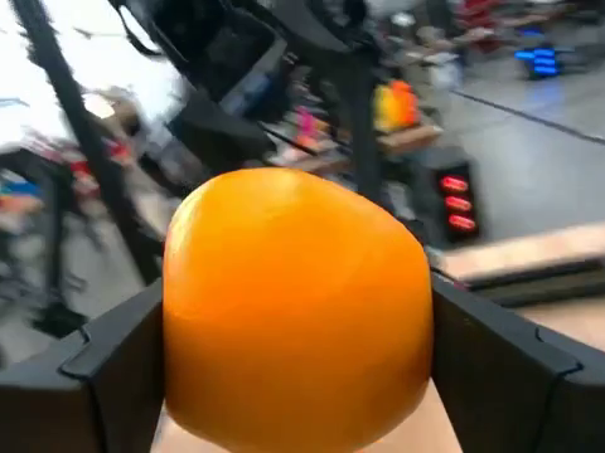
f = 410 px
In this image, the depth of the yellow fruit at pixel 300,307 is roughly 8.0 centimeters.
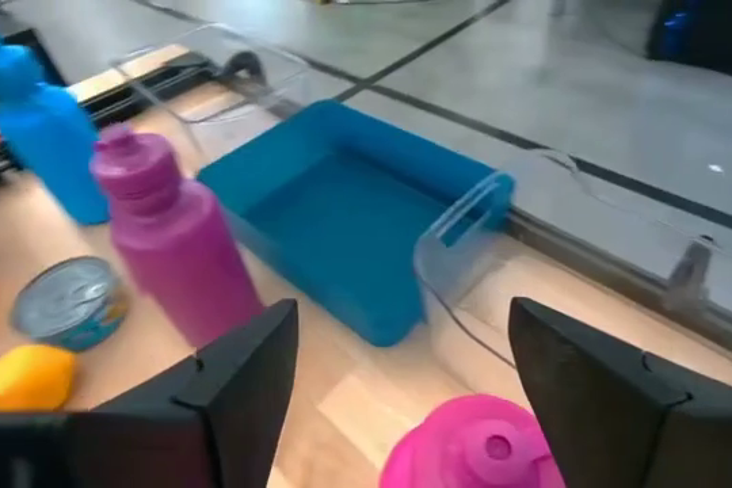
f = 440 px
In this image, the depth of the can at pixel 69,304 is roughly 37.9 centimeters.
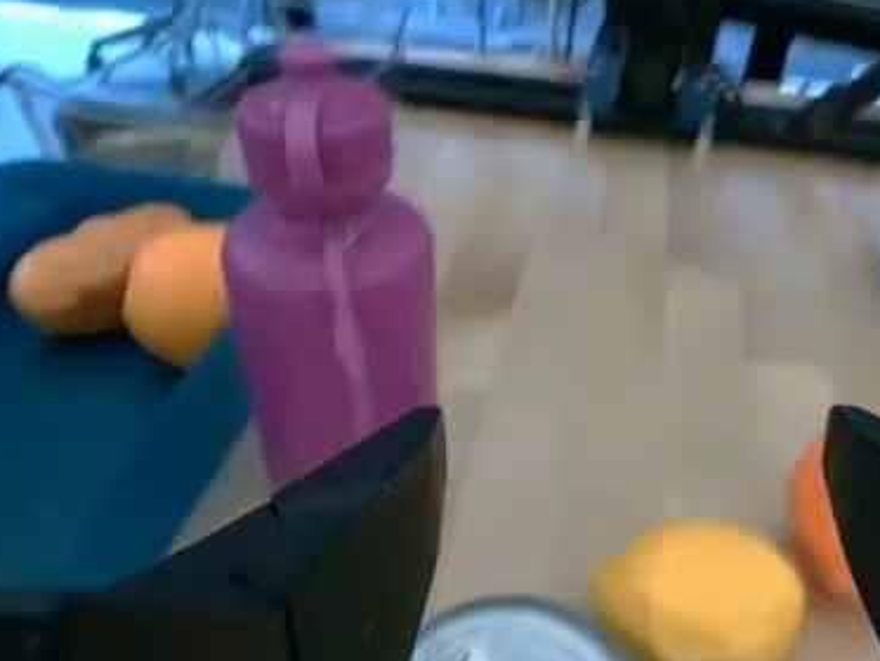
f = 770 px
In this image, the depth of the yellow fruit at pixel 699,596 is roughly 26.3 centimeters.
